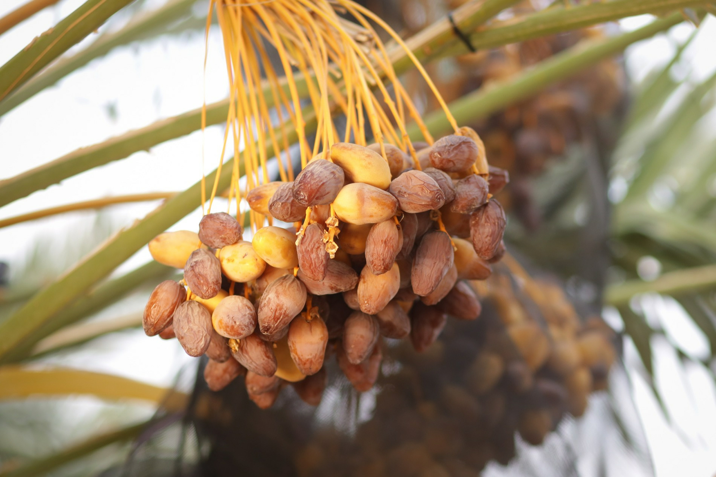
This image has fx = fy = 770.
- Find the depth of point (x=421, y=382). Answer in a sentence.
- That's 66.7 cm.
- What's the length of the vector from point (x=391, y=400) to the wrinkled date @ (x=487, y=229)? Tell me briefly.
- 25.0 cm
- Give me the range from the camera to the wrinkled date @ (x=487, y=229). Tell me briefly.
- Looks like 45.5 cm.
- depth from camera for point (x=391, y=400)
Answer in a sentence.
- It's roughly 65.5 cm from the lens.
